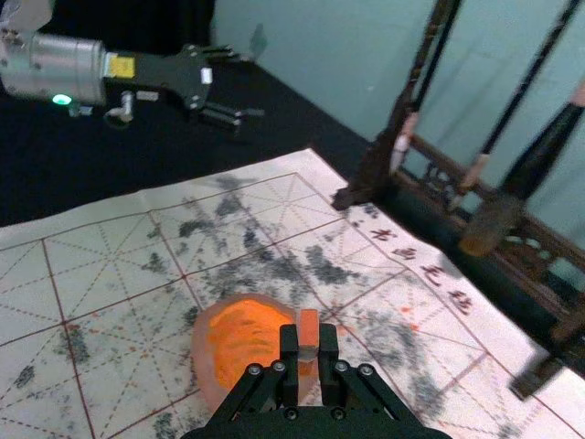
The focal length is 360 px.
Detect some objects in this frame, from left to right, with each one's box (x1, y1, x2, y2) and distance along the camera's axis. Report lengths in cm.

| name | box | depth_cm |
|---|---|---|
| white calligraphy grid paper | [0, 150, 585, 439] | 30.0 |
| orange paint dish | [191, 294, 295, 411] | 28.1 |
| calligraphy brush | [332, 0, 462, 210] | 42.8 |
| calligraphy brush | [389, 0, 462, 175] | 28.5 |
| dark wooden brush rack | [393, 135, 585, 399] | 30.2 |
| calligraphy brush | [459, 80, 585, 256] | 28.5 |

